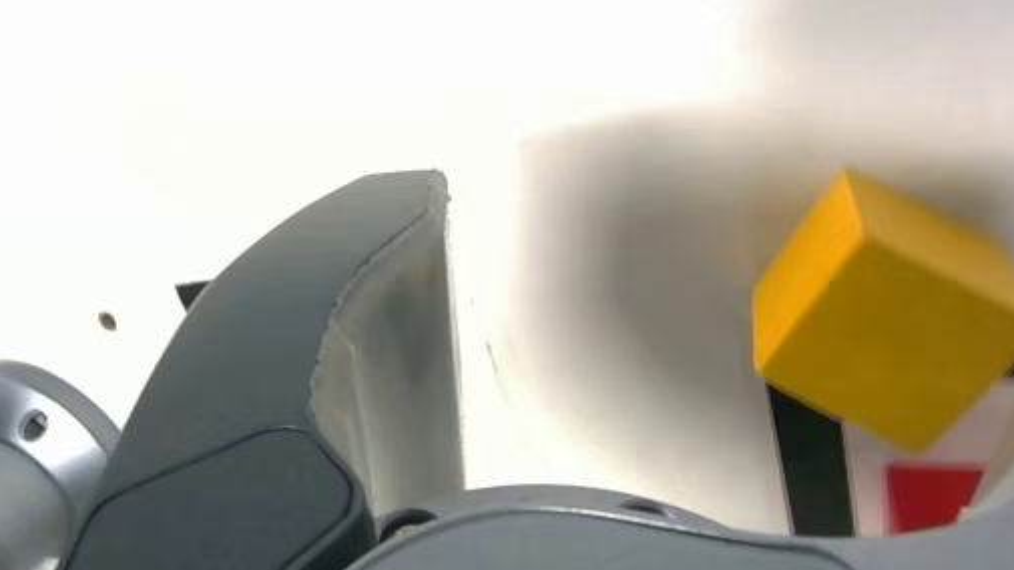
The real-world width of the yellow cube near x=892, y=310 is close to 2.1 in.
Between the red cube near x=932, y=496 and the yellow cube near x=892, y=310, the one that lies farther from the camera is the red cube.
